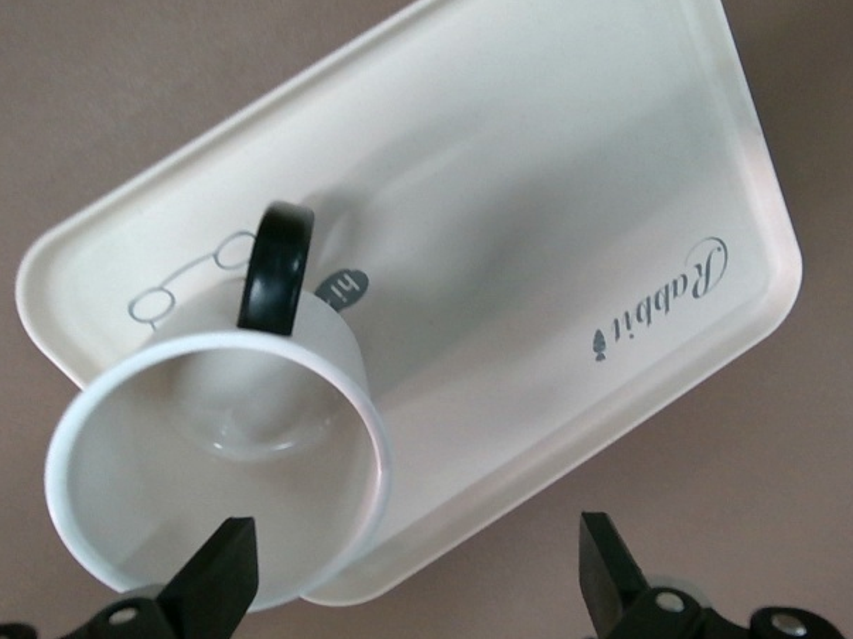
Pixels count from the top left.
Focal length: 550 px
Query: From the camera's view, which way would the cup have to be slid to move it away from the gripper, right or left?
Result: left
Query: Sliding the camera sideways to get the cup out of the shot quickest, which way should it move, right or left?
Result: right
